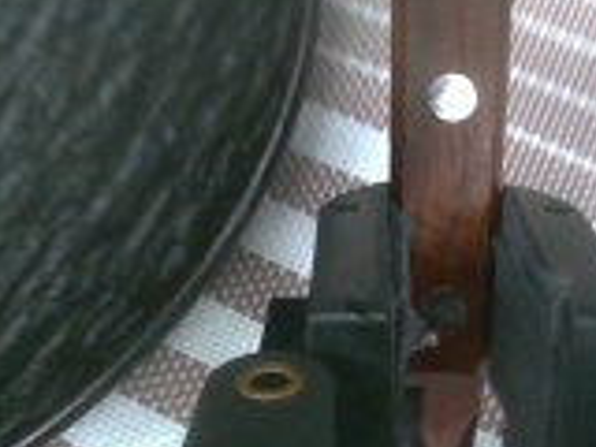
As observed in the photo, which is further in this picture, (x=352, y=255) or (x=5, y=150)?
(x=5, y=150)

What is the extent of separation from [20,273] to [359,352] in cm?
8.8

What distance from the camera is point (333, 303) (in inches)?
2.90

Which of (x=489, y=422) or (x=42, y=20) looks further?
(x=42, y=20)

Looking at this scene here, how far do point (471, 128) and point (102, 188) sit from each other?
8.3cm

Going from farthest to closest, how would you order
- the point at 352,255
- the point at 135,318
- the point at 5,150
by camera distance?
1. the point at 5,150
2. the point at 135,318
3. the point at 352,255

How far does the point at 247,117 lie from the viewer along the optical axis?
143 millimetres

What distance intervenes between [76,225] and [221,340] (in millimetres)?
33

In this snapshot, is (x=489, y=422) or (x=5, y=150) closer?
(x=489, y=422)

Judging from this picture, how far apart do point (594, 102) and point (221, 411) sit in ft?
0.409

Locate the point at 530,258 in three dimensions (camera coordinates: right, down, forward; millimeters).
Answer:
(24, 4, 81)

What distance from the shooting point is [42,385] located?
12.9cm

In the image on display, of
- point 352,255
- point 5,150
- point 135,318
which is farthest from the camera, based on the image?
point 5,150

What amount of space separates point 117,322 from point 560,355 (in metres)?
0.080

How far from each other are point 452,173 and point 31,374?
3.13 inches

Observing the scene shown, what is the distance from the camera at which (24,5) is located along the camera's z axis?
167 millimetres

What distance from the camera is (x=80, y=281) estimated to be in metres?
0.139

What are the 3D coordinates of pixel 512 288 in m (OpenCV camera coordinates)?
(0.022, 0.007, 0.083)

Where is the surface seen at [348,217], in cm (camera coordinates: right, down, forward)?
(0.6, -0.1, 8.8)

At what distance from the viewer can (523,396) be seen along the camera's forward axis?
0.261 ft

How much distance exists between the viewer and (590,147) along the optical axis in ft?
0.523

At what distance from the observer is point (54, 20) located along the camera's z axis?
6.47 inches

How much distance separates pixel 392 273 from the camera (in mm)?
82
